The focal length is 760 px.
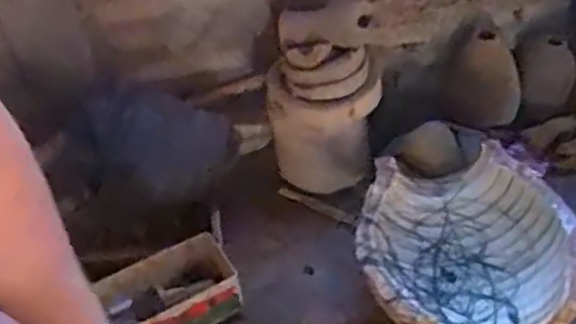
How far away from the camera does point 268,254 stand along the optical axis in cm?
130.4

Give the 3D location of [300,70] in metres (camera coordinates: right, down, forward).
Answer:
(0.022, -0.154, 1.266)

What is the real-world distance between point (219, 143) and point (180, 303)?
297 mm

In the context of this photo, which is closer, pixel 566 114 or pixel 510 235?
pixel 510 235

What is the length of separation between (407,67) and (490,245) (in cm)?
40.5

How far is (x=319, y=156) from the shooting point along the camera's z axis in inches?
52.98

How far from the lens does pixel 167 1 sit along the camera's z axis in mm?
1375

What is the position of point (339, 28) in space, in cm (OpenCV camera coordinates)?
(9.0, -23.2, 130.8)

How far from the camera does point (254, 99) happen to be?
1.52m

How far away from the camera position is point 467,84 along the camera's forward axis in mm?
1450

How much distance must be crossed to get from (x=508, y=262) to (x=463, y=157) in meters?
0.25

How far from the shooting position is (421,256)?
1240mm

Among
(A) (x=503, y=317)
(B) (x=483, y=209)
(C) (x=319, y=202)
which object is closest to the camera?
(A) (x=503, y=317)

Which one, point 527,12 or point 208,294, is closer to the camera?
point 208,294

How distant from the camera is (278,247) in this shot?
51.55 inches

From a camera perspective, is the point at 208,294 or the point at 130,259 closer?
the point at 208,294

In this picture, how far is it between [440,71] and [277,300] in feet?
1.82

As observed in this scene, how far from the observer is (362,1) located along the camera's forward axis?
1323mm

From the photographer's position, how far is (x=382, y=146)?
1.50 metres

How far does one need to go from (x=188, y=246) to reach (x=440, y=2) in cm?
63.5

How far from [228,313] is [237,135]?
1.175ft

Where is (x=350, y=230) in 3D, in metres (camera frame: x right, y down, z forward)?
(0.108, 0.117, 1.295)

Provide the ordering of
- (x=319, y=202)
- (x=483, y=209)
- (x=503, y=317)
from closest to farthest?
1. (x=503, y=317)
2. (x=483, y=209)
3. (x=319, y=202)
